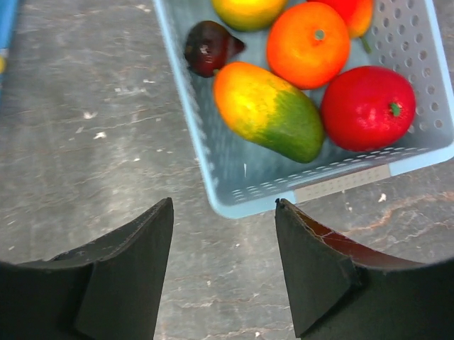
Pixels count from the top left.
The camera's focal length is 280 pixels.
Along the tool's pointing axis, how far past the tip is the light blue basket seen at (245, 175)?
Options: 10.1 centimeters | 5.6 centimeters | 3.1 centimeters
10.1 centimeters

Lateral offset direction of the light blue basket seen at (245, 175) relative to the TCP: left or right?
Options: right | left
right

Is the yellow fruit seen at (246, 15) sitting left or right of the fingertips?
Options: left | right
right

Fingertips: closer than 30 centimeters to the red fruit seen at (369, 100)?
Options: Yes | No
Yes

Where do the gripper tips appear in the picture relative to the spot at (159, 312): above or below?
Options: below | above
above

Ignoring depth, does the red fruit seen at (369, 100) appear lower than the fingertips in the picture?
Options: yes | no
no

